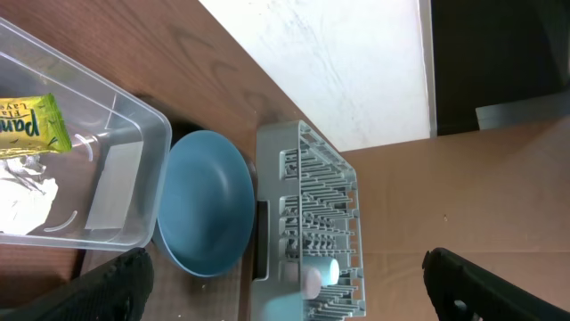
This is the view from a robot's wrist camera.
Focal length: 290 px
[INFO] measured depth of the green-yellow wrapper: 22.9 centimeters
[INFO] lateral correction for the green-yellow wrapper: left by 20.3 centimeters
